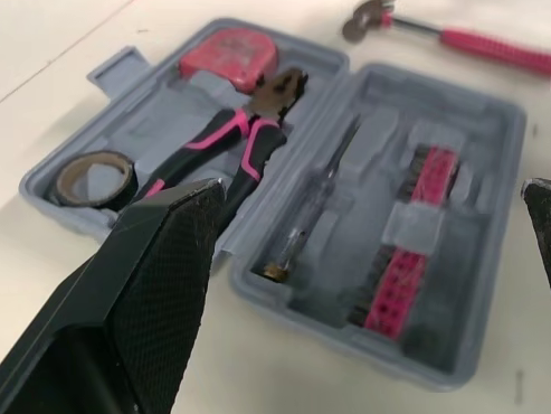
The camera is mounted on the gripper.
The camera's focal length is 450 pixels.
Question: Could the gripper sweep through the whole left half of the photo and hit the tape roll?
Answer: yes

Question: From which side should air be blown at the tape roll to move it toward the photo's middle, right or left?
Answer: left

